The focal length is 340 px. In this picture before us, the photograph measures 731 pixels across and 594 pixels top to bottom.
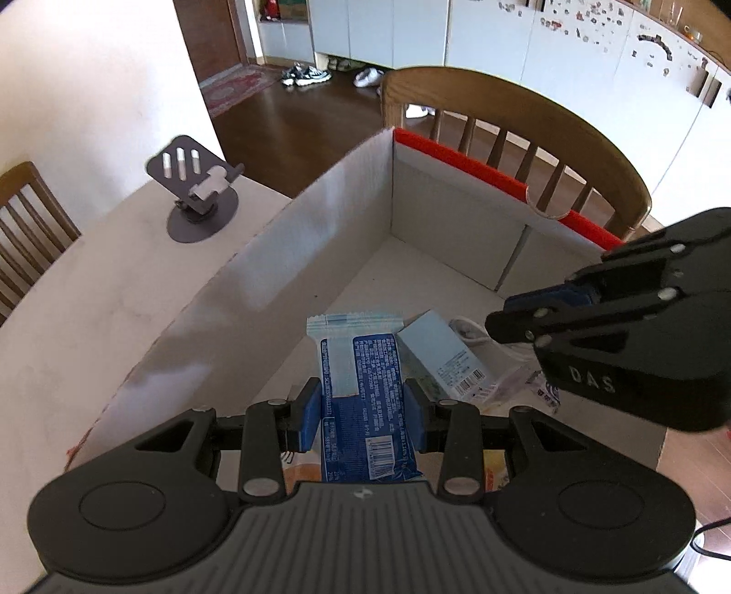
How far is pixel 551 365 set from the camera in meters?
0.110

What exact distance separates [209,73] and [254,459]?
303.3cm

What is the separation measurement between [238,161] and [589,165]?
1609mm

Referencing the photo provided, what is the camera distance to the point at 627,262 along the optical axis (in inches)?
4.85

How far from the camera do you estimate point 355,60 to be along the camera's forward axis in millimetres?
1797

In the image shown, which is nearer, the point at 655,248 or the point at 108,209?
the point at 655,248

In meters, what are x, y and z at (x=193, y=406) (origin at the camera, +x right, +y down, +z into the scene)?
(-0.094, 0.056, 0.169)

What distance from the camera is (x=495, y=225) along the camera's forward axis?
8.17 inches

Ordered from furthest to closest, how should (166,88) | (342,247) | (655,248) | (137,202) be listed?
(166,88), (137,202), (342,247), (655,248)

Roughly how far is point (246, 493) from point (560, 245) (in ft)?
0.670

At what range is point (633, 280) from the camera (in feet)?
0.400

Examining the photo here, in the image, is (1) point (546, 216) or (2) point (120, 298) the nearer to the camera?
(1) point (546, 216)

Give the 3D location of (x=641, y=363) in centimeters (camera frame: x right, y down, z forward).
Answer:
(7.4, 1.5, 6.8)

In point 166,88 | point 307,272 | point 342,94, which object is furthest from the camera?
point 342,94

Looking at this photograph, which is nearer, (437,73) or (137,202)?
(137,202)

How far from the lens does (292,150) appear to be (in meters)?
1.583

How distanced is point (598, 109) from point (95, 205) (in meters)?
2.000

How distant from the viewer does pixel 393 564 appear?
0.041 m

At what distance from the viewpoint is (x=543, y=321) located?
13.1 cm

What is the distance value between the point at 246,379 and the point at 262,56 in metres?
2.976

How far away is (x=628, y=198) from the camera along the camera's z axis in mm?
344

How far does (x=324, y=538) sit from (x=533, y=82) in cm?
177.7

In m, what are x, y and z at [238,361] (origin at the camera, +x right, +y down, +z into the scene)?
(-0.073, 0.033, 0.190)
